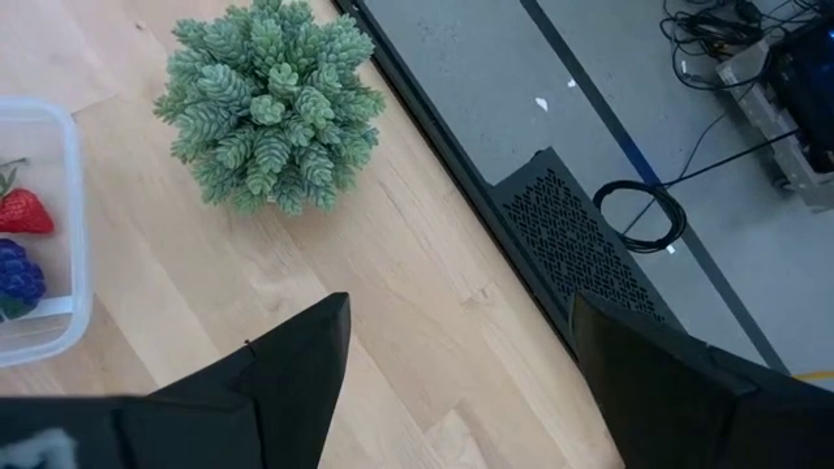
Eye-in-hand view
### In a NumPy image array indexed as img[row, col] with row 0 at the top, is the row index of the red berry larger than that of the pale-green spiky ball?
Yes

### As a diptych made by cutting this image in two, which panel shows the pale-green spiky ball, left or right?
Left

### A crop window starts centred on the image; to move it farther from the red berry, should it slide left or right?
Right

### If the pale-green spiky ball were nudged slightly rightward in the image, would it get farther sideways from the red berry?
Yes

